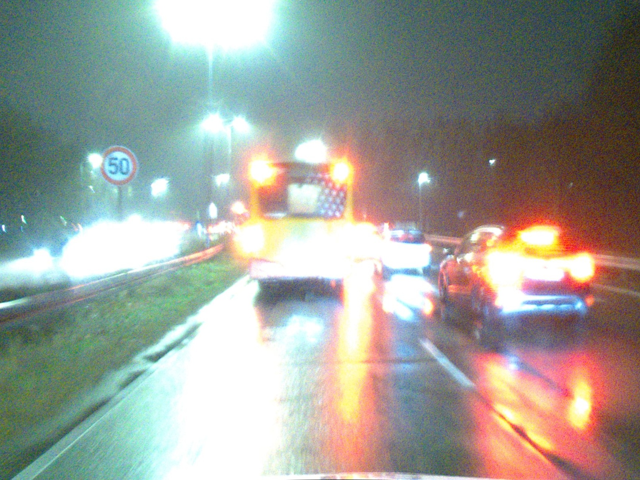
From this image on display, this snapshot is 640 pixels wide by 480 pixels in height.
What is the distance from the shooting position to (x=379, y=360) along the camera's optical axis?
786cm

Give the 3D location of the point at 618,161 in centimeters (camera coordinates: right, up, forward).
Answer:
(1239, 310, 2649)

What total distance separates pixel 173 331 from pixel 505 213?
35.0m

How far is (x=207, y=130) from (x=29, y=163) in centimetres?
1745

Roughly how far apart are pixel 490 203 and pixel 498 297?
35.2m

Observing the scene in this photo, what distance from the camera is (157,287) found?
15.8 m

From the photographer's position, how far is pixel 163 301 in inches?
527

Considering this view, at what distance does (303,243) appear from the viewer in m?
15.0

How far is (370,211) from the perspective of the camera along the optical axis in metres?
69.4

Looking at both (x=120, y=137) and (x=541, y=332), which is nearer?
(x=541, y=332)

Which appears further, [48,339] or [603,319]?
[603,319]

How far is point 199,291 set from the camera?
53.0 feet

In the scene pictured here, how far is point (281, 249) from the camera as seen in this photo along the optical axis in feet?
49.2

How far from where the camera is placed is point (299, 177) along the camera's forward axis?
49.1ft

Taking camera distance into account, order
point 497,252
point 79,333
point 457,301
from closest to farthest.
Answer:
point 79,333, point 497,252, point 457,301

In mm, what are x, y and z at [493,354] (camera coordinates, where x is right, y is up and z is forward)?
(2168, -1361, 8016)

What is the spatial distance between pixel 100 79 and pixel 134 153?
4.64ft

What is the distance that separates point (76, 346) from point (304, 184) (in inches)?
296

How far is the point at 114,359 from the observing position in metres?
7.78

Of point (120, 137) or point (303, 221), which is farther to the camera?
point (303, 221)

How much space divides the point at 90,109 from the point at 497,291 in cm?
814

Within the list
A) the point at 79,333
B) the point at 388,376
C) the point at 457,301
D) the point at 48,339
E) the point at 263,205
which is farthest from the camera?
the point at 263,205

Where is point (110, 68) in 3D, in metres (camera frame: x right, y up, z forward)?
(-3.95, 3.08, 12.27)
